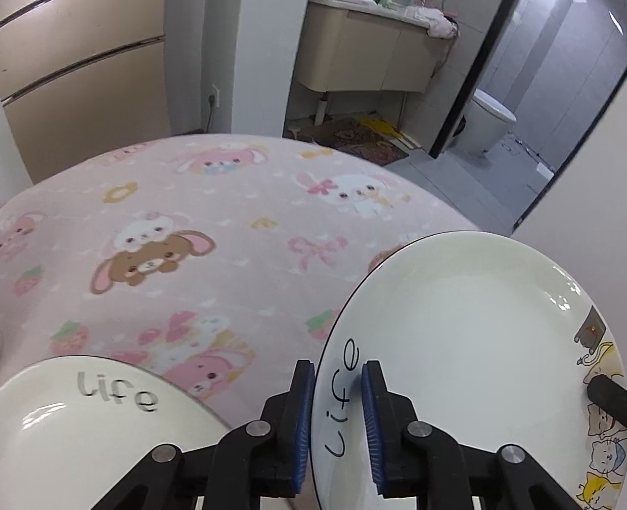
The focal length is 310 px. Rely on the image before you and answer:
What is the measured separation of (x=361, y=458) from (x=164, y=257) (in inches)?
7.32

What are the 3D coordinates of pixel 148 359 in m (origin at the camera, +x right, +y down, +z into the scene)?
(-0.102, 0.060, 0.163)

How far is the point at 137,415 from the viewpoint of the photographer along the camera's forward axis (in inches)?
4.96

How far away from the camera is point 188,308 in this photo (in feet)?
0.621

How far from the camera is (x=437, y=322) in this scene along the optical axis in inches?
5.97

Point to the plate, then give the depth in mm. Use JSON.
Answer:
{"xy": [467, 356], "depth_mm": 146}

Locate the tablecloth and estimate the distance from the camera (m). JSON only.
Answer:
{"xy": [215, 224], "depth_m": 0.237}

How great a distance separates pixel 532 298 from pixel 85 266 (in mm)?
318

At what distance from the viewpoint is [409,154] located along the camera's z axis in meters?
1.789

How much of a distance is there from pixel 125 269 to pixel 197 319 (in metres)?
0.073

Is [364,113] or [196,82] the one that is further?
[364,113]

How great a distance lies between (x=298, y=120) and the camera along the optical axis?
178.8 centimetres

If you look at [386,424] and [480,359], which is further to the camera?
[480,359]

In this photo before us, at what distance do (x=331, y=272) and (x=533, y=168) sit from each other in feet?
9.975

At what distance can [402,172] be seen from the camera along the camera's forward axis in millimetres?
1639

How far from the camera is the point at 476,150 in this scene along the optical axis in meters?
1.986

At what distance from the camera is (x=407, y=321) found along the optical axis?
14.7 centimetres

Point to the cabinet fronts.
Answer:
(79,52)

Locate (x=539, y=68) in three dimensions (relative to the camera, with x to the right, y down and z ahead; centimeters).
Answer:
(213.7, -193.8, 202.7)
